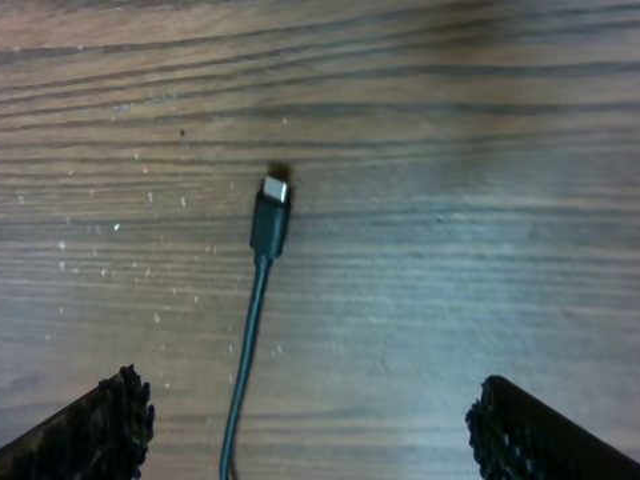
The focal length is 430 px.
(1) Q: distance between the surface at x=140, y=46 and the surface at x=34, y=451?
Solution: 0.111 m.
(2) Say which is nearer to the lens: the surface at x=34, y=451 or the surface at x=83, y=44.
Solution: The surface at x=34, y=451.
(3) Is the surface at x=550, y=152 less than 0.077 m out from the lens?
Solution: No.
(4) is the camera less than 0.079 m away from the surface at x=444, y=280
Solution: No.
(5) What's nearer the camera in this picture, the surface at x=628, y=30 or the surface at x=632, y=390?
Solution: The surface at x=628, y=30.
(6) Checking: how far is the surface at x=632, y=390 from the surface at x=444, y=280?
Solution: 0.076 m.
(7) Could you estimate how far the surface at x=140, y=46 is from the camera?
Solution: 0.128 m.
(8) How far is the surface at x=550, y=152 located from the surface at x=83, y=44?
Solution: 0.141 m.
